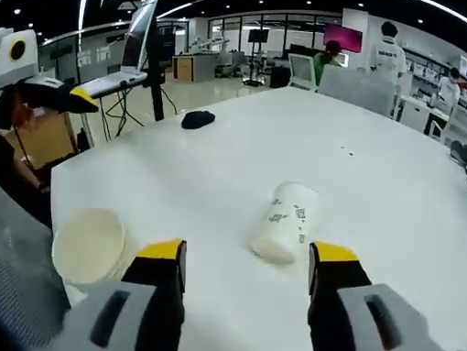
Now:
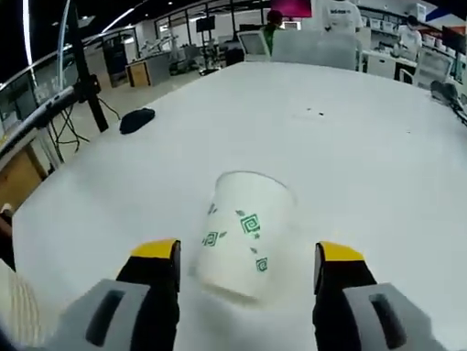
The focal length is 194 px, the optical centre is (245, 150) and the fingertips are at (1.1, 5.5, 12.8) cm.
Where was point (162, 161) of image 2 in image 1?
[223, 161]
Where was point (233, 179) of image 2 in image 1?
[293, 187]
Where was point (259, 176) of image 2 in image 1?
[308, 188]
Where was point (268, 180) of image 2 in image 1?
[313, 192]
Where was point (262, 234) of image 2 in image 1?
[305, 221]
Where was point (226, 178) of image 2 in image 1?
[288, 185]
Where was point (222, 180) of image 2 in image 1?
[285, 187]
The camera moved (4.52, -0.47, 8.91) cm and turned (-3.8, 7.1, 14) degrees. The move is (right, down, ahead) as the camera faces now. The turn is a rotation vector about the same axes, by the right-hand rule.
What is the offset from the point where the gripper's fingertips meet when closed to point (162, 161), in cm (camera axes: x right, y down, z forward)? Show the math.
In image 1: (223, 161)
Lens distortion: too large to triangulate
Estimated depth: about 28.8 cm
Right of the camera: about -13.3 cm
Down from the camera: about 1.8 cm
Offset = (right, down, depth) - fingertips = (-13.3, 1.8, 28.8) - (1.1, 5.5, 12.8) = (-14.4, -3.7, 16.0) cm
Would the fingertips close on that exact spot? no
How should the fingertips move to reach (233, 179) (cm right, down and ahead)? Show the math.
In image 1: (293, 187)
Lens distortion: small
Corrected for the turn = (293, 187) rotated by (3.8, -7.1, -14) degrees = (274, 164)
Disparity in x = 274 - 233 = 41 px
Pixels from centre = 274 - 245 = 29 px
Depth = (focal length * move right - pixels from centre * move ahead) / disparity = (194 * 4.52 - 29 * 8.91) / 41 = (876.88 - 258.39) / 41 = 618.49 / 41 = 15.1 cm
Right of the camera = (x - centre x) * depth / focal length = (233 - 245) * 15.1 / 194 = -0.9 cm
Down from the camera = (y - centre y) * depth / focal length = (179 - 150) * 15.1 / 194 = 2.3 cm
Offset = (right, down, depth) - fingertips = (-0.9, 2.3, 15.1) - (1.1, 5.5, 12.8) = (-2.0, -3.2, 2.3) cm
Would the fingertips close on that exact spot? no
